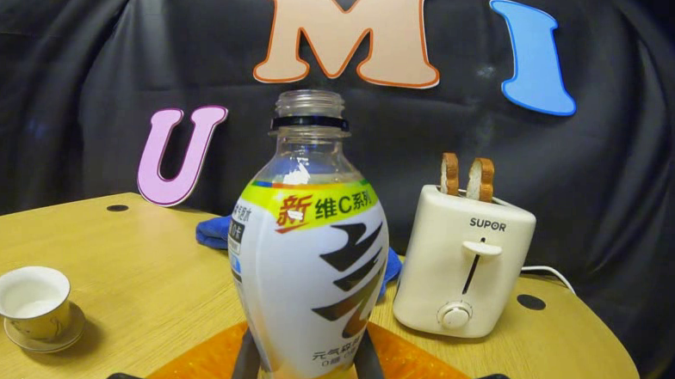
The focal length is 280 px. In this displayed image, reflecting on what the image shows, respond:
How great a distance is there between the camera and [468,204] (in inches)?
9.70

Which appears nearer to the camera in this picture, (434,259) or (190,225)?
(434,259)

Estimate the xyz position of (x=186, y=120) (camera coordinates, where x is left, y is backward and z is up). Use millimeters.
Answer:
(403, -647, 219)

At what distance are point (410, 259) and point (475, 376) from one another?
6.60 inches

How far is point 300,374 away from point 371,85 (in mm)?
537

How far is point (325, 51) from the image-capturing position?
0.52 m

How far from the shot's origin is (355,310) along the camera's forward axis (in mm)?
89

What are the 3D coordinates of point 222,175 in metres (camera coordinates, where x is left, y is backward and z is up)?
(0.273, -0.619, 0.040)

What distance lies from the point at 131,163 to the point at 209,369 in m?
0.91

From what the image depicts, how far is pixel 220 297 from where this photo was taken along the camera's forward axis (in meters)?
0.29

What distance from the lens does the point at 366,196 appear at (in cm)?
9.6

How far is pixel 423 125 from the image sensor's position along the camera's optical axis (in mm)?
493

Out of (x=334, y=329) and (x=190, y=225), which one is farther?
(x=190, y=225)

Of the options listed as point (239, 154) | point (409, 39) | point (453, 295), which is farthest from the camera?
point (239, 154)

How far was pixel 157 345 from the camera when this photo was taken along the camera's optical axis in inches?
6.78

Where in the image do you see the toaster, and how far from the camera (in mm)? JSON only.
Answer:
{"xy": [464, 264], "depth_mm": 243}

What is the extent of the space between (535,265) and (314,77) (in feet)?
2.09

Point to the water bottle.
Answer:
(311, 268)

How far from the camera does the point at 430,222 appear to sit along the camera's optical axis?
0.26m
